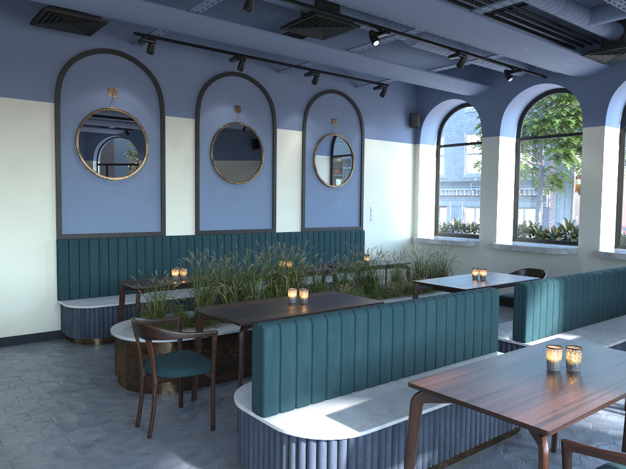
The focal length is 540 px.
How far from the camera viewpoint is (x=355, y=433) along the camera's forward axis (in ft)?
8.92

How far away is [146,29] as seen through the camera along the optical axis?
21.9 ft

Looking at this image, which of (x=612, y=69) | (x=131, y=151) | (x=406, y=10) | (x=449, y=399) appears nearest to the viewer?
(x=449, y=399)

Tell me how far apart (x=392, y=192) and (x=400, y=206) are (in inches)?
12.1

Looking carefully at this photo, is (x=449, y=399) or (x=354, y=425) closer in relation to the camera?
(x=449, y=399)

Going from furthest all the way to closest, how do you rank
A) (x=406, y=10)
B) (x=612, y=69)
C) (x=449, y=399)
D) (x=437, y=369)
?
(x=612, y=69), (x=406, y=10), (x=437, y=369), (x=449, y=399)

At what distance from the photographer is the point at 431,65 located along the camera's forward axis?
9.03 metres

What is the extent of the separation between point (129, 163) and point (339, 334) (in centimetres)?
444

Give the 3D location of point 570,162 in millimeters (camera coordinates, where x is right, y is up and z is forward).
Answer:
(3882, 1091, 8168)

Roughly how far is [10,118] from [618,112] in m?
7.67

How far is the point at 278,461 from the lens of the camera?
9.31 ft

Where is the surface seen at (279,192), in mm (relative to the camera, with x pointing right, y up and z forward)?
(-495, 632, 8062)

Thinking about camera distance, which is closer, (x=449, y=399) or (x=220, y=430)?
(x=449, y=399)

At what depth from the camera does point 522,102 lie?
28.0 ft

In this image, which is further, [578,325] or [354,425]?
[578,325]

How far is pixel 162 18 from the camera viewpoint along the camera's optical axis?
17.6 feet

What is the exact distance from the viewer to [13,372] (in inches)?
197

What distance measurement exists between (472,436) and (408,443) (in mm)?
1003

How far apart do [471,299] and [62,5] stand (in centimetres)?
443

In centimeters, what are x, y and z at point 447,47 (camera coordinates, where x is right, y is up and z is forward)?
(160, 223, 646)

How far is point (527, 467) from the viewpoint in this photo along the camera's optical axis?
3316mm

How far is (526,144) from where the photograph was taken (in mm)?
8723

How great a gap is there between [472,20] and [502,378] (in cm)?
400
